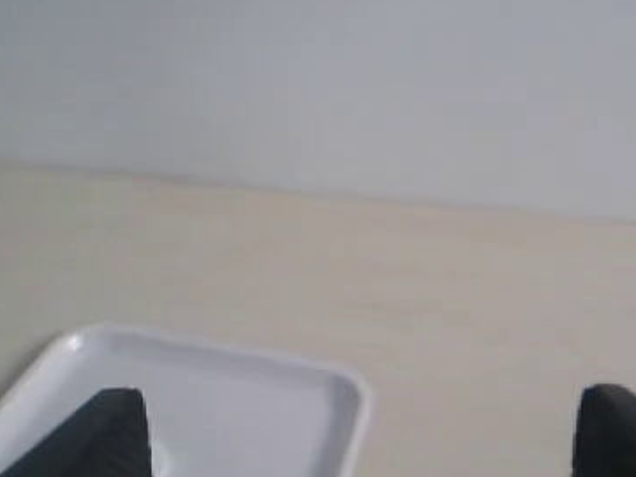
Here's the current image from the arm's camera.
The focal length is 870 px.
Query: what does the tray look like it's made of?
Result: it looks like smooth, slightly shiny plastic.
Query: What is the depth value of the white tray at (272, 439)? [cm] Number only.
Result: 47.1
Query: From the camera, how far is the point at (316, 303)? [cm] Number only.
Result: 57.2
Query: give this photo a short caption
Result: white tray on a pale wooden surface
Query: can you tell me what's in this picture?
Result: a slightly blurry view of a shallow white tray on a light wood-look surface, with a plain pale grey background and dark gripper fingers at the bottom corners.
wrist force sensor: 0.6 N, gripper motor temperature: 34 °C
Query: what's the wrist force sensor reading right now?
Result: 0.6 N
